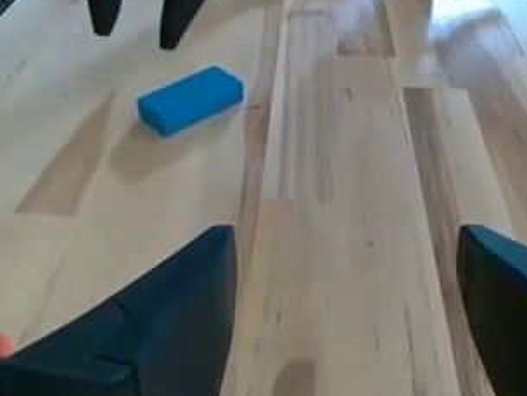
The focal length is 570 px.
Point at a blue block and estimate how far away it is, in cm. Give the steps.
Location: (190, 101)
Endpoints: (143, 121), (239, 80)
Span in pixels = √((239 − 143)² + (121 − 80)²) = 104 px
Physical span ≈ 6.6 cm
Distance from the camera = focal length × physical span / span in pixels = 570 × 6.6 / 104 = 36.2 cm
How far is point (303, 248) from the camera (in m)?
0.27
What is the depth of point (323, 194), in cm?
30.3
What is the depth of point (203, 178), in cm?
30.8
